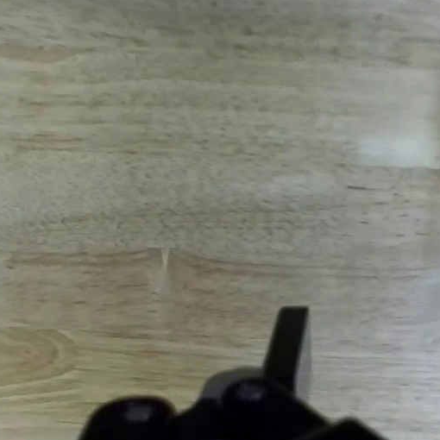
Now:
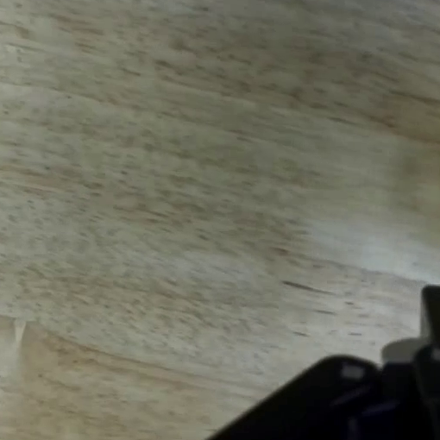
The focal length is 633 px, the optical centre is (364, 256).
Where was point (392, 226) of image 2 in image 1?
[416, 134]
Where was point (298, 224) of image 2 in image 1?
[350, 144]
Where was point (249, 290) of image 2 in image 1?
[323, 197]
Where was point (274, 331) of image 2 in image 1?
[345, 224]
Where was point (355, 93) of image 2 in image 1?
[375, 44]
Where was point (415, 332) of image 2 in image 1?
out of view
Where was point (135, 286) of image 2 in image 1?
[242, 209]
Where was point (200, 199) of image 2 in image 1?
[279, 139]
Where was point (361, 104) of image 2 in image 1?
[381, 51]
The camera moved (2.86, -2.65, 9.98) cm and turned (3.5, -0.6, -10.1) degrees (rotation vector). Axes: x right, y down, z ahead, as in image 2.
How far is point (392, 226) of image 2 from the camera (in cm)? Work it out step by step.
Same point in image 1: (416, 134)
Lens distortion: small
Corrected for the turn = (416, 134) rotated by (-3.5, 0.6, 10.1) degrees = (439, 185)
Disparity in x = 439 - 392 = 47 px
Pixels from centre = 439 - 364 = 75 px
Depth = (focal length * move right - pixels from centre * move ahead) / disparity = (633 * 2.86 - 75 * 9.98) / 47 = (1810.38 - 748.5) / 47 = 1061.88 / 47 = 22.6 cm
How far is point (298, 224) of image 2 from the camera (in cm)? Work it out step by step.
Same point in image 1: (350, 144)
Lens distortion: small
Corrected for the turn = (350, 144) rotated by (-3.5, 0.6, 10.1) degrees = (373, 183)
Disparity in x = 373 - 298 = 75 px
Pixels from centre = 373 - 364 = 9 px
Depth = (focal length * move right - pixels from centre * move ahead) / disparity = (633 * 2.86 - 9 * 9.98) / 75 = (1810.38 - 89.82) / 75 = 1720.56 / 75 = 22.9 cm
